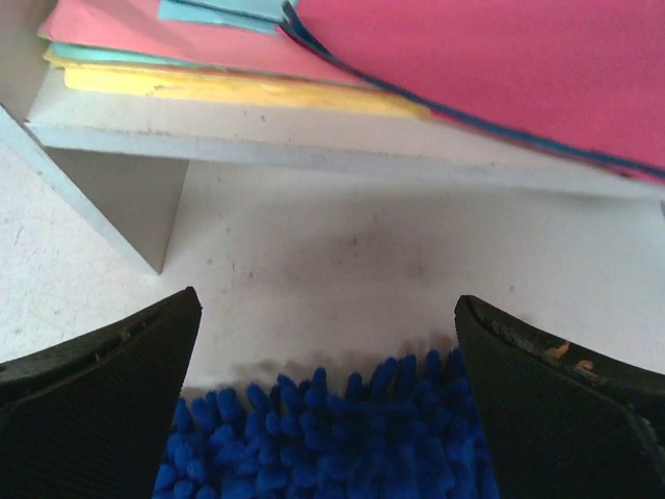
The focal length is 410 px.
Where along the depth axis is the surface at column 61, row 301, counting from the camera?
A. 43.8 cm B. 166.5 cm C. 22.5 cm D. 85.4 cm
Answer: C. 22.5 cm
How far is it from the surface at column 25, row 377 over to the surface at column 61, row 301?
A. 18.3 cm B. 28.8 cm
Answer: A. 18.3 cm
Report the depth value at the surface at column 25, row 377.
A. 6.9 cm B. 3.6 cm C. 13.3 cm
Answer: A. 6.9 cm
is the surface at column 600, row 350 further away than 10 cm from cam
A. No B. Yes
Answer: B. Yes
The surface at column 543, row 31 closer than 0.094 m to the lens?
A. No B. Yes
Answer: A. No
